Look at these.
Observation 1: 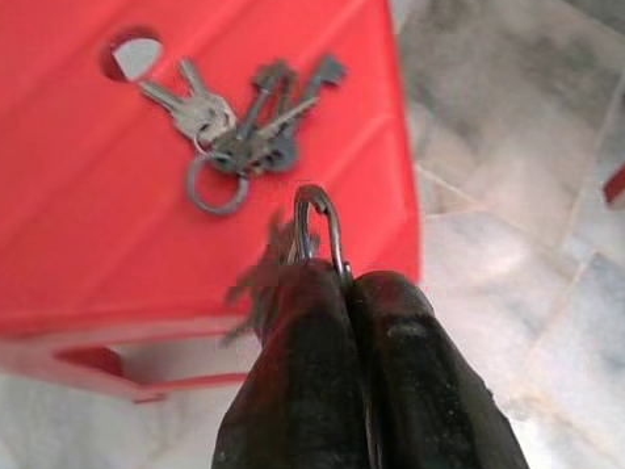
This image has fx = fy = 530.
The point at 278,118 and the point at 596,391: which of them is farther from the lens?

The point at 596,391

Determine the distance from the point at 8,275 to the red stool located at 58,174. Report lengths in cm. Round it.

5 centimetres

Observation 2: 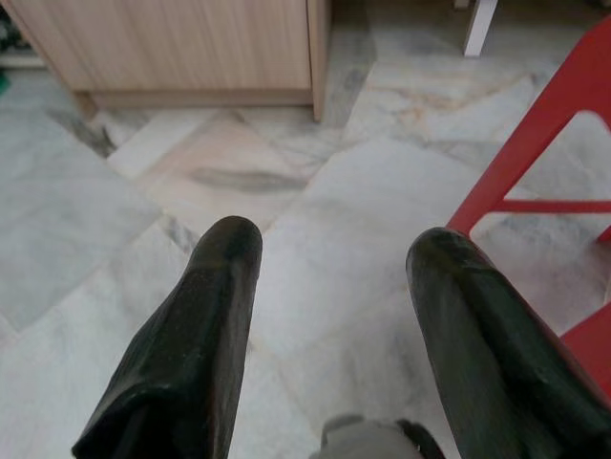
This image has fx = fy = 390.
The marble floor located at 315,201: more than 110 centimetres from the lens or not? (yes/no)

No

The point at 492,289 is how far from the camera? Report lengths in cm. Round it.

7 centimetres

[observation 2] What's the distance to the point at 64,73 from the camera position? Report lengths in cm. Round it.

83 centimetres

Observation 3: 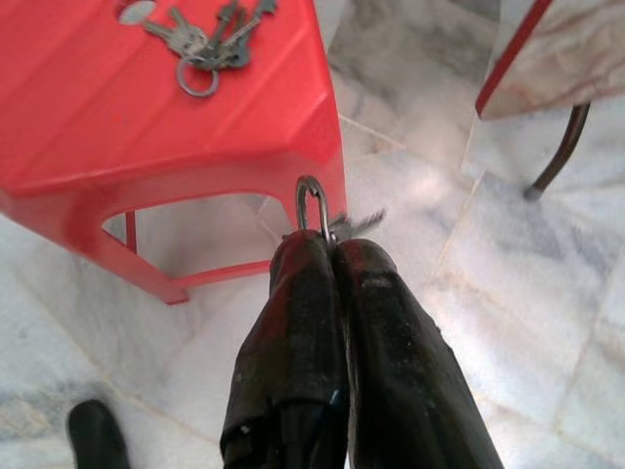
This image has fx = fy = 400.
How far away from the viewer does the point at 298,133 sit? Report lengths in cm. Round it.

25 centimetres

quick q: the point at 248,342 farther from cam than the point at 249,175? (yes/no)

No

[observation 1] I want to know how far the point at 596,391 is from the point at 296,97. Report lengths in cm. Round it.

59 centimetres

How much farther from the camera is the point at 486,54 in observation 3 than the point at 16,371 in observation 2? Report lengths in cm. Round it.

18 centimetres

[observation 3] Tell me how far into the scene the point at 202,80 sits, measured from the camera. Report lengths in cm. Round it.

26 centimetres

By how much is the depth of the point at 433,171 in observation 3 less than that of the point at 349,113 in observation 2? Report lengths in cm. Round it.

17 centimetres

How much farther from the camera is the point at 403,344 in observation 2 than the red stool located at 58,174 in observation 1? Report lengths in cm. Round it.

36 centimetres

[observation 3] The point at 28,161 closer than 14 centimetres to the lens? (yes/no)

No

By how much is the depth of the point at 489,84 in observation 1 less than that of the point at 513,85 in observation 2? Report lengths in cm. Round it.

16 centimetres

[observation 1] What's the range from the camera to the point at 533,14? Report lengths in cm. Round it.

80 centimetres

